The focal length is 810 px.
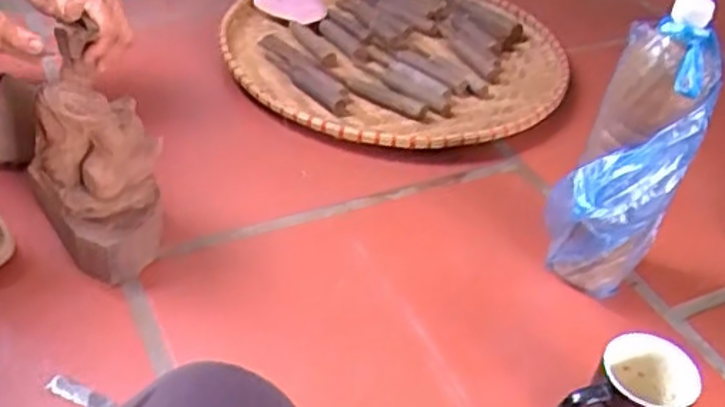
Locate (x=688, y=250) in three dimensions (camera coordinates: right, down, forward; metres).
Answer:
(0.385, 0.056, 0.960)

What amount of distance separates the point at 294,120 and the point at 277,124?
0.03m

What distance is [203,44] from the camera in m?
1.11

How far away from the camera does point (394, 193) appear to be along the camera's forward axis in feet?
3.32

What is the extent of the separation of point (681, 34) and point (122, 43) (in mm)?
507

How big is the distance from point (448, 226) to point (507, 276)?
105 millimetres

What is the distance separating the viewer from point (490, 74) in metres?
1.23

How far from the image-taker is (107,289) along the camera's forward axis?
815mm

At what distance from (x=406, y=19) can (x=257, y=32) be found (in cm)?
26.9

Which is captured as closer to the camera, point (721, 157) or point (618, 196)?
point (618, 196)

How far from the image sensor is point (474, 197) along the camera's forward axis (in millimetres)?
1025

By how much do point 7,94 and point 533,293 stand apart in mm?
617

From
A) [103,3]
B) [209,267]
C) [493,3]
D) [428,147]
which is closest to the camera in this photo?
[103,3]

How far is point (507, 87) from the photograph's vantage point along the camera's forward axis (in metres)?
1.22

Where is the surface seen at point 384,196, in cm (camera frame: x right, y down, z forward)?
(2.7, -0.9, 100.7)

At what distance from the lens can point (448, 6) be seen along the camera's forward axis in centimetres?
139.9

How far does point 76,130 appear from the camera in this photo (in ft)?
2.53

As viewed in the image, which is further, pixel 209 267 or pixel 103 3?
pixel 209 267

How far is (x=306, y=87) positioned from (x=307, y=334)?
0.44m

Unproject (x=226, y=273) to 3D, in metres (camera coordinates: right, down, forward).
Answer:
(-0.144, 0.074, 0.859)

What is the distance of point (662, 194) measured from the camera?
0.79 metres

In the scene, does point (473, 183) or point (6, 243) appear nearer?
point (6, 243)

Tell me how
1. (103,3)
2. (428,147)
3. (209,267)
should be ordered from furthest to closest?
(428,147) > (209,267) > (103,3)
